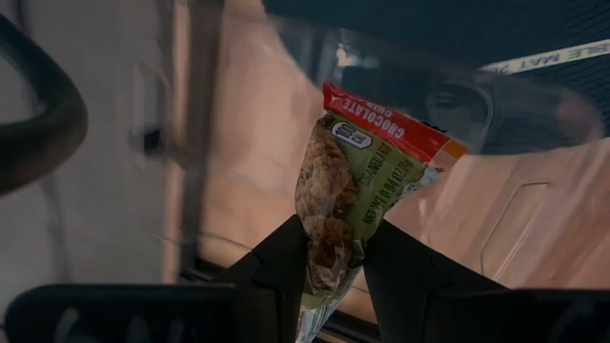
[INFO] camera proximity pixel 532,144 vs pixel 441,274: Pixel 441,274
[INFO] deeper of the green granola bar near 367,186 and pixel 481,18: Pixel 481,18
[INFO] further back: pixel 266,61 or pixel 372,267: Pixel 266,61
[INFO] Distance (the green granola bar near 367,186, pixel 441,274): 2.9cm
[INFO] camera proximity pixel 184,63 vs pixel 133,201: Pixel 184,63
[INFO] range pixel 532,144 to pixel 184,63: 29.0cm
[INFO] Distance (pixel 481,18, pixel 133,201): 38.3cm
